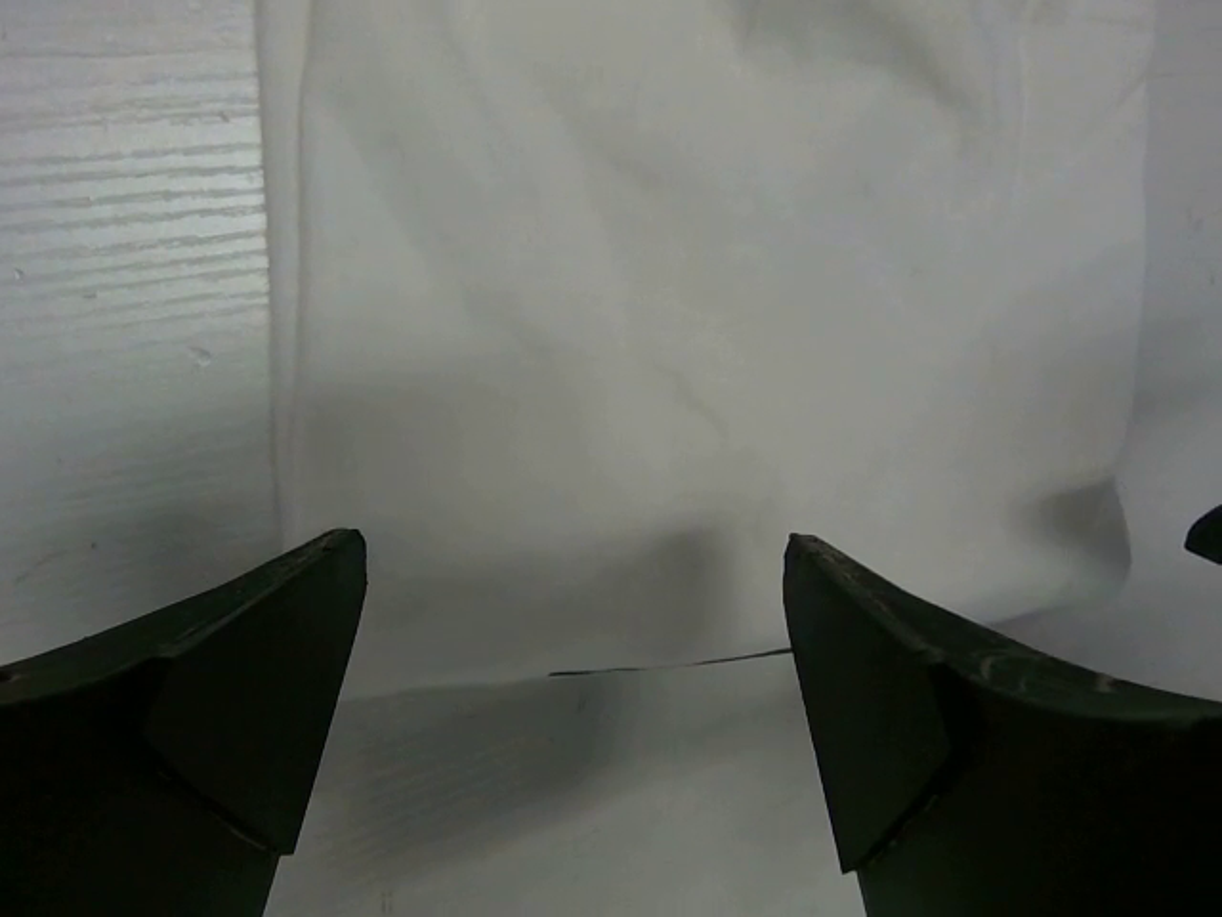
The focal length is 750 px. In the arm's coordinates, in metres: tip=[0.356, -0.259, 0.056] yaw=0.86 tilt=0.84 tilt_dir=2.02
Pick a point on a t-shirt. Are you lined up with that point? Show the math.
T-shirt: at (688, 287)
Spot straight below the gripper: (515, 517)
Offset right in the image ~ 0.046 m
Offset up in the image ~ 0.055 m
Image right, in the arm's axes = (cos(yaw), sin(yaw)) = (cos(0.86), sin(0.86)) = (0.652, 0.758)
Image up, in the arm's axes = (-sin(yaw), cos(yaw)) = (-0.758, 0.652)
Move = offset right * image right + offset up * image up = 0.046 * (0.652, 0.758) + 0.055 * (-0.758, 0.652) = (-0.012, 0.071) m
Target = tip + move = (0.356, -0.259) + (-0.012, 0.071) = (0.344, -0.188) m
Distance to move = sqrt((-0.012)**2 + 0.071**2) = 0.072 m
Lined up (within 0.02 m)? 0.072 >= 0.02, so no
